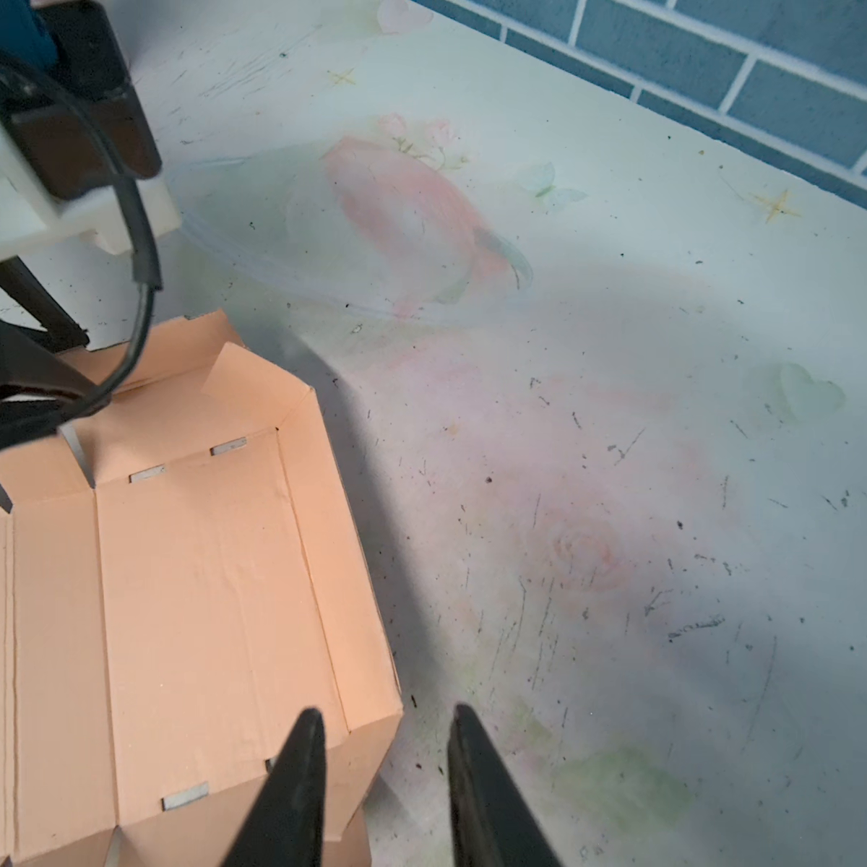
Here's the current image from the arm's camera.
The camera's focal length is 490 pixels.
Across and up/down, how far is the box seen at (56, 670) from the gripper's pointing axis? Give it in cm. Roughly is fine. Left: 15 cm, then down: 10 cm.
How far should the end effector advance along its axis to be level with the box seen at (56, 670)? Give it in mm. ~99 mm.
